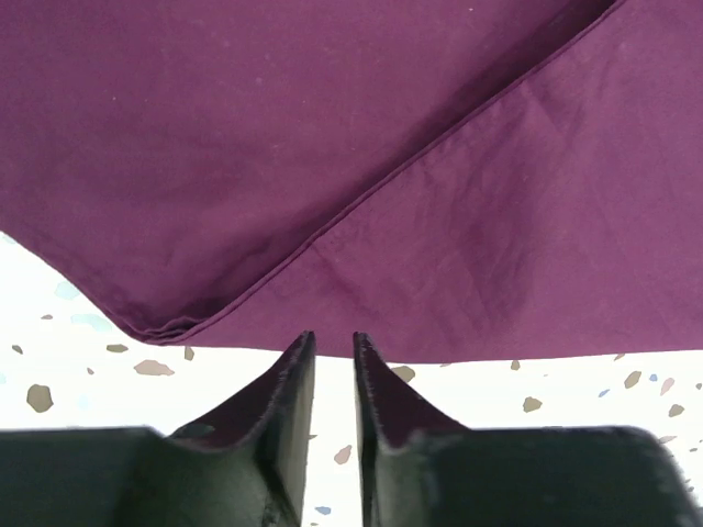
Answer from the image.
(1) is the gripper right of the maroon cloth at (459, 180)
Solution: No
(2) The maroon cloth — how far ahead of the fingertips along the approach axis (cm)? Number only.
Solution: 9.0
